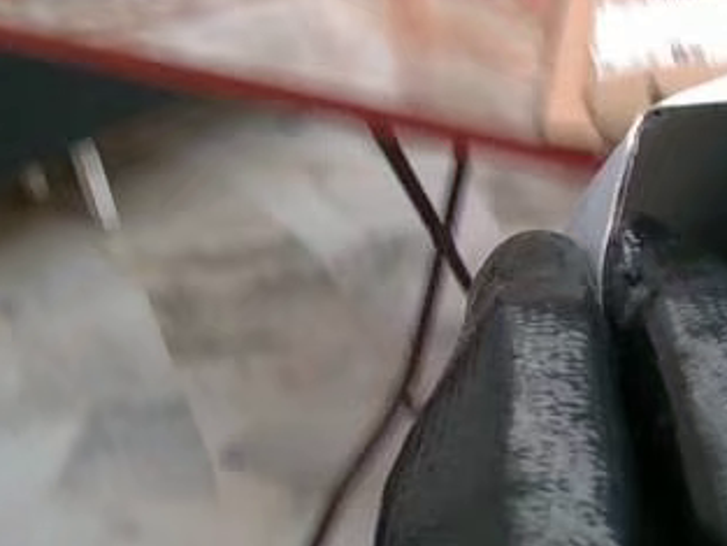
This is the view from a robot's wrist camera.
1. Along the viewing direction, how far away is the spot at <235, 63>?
20.8 inches.
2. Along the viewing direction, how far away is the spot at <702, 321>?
2.6 inches.
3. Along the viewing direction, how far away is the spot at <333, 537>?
45.5 inches.
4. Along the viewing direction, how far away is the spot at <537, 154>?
16.3 inches.
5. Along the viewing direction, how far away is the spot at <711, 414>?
2.3 inches.
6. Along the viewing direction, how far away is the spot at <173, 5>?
24.9 inches.
